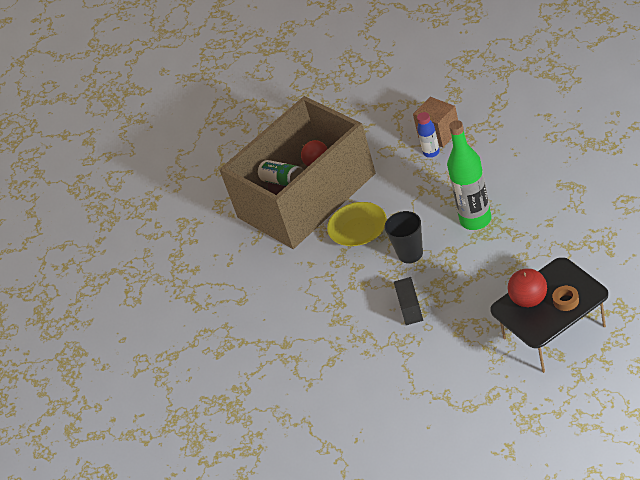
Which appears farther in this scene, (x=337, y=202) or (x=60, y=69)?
(x=60, y=69)

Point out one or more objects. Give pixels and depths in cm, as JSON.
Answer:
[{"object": "bottle", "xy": [467, 181], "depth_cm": 322.6}]

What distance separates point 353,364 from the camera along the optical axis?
3146 mm

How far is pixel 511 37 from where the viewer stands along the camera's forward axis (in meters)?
3.786

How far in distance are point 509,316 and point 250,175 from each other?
821mm

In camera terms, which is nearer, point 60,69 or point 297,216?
point 297,216

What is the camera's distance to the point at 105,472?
309.5cm

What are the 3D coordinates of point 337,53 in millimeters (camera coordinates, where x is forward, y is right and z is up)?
(3904, 48, 510)

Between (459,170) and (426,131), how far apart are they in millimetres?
298

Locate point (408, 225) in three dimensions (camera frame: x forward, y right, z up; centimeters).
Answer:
(331.3, 20.5, 3.4)

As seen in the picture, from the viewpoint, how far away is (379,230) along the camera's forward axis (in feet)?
11.112

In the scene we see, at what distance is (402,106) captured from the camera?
12.123 ft

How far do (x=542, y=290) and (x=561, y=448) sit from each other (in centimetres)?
32.8

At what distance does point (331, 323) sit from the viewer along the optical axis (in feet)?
10.636

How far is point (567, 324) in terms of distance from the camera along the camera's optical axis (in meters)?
2.953

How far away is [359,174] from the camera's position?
11.482 feet

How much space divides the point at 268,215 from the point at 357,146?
27.5 cm

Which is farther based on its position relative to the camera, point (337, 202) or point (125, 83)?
point (125, 83)
